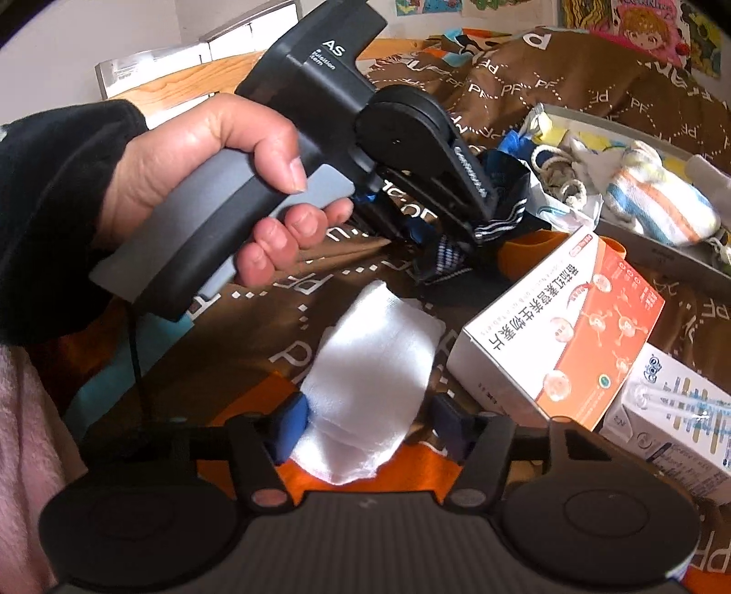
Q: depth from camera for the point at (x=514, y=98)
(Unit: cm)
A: 38.3
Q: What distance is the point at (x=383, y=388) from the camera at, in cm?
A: 15.0
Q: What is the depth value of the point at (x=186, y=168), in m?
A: 0.114
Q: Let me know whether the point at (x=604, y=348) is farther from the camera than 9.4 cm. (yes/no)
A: yes
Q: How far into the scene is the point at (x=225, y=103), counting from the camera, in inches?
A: 4.3
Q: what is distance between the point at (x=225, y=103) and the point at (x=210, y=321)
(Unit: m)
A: 0.132
